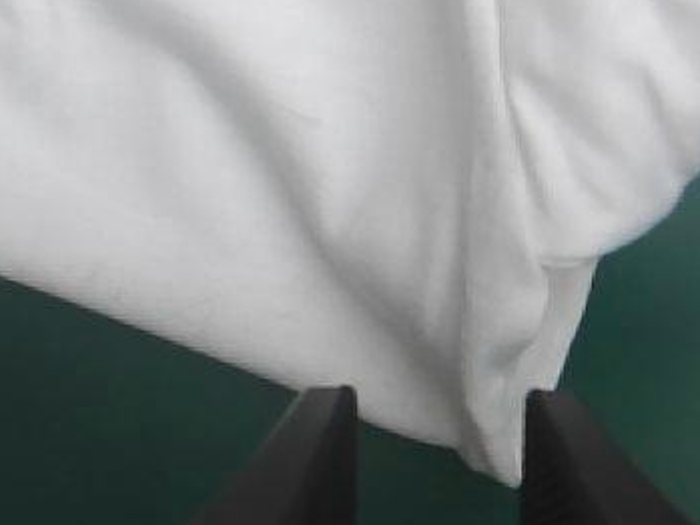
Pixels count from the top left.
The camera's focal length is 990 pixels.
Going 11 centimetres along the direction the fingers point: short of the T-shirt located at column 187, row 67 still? nope
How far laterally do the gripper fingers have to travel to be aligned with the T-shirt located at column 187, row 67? From here, 4.8 centimetres to the left.
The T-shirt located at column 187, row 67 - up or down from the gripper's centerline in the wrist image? Camera frame says up.
